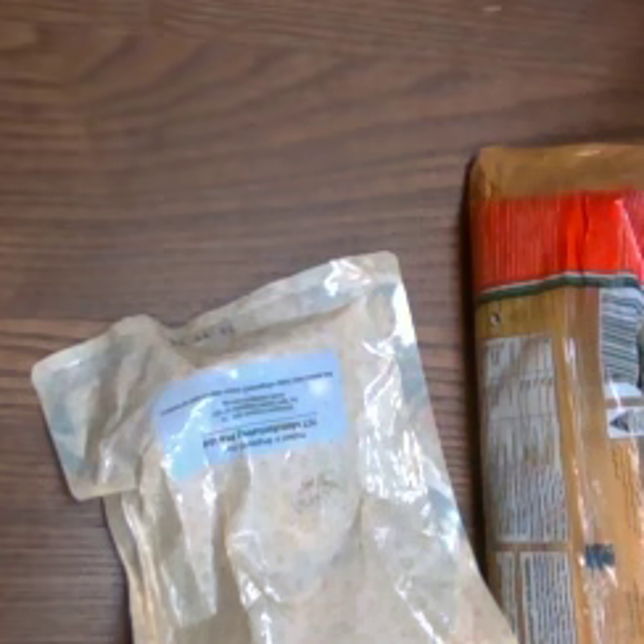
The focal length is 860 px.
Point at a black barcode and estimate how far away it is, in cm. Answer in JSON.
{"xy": [621, 299], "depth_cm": 31.2}
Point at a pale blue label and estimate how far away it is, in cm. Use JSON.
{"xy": [252, 407], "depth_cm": 30.8}
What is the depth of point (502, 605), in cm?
33.2
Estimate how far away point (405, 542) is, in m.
0.33
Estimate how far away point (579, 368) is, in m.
0.32
